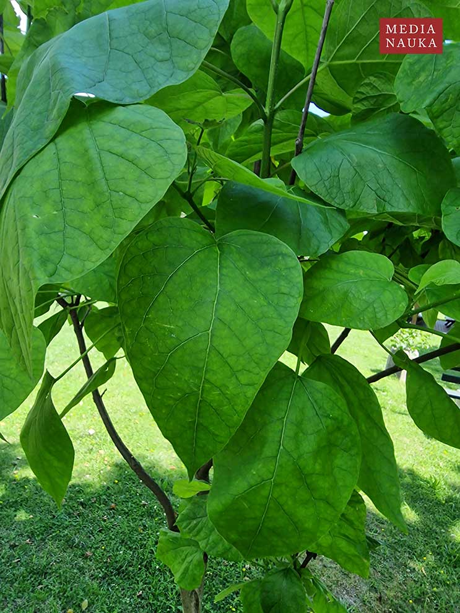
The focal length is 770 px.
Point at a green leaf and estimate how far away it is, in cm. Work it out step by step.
Pixel: (203, 327)
Endpoints: (190, 475), (213, 236)
Size in the image = √((213 − 190)² + (475 − 236)²) = 240 px
True size ≈ 22.0 cm
Depth = focal length × true size / size in the image = 770 × 22.0 / 240 = 70.6 cm
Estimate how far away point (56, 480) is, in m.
0.94
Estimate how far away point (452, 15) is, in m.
0.92
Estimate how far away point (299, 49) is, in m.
0.95
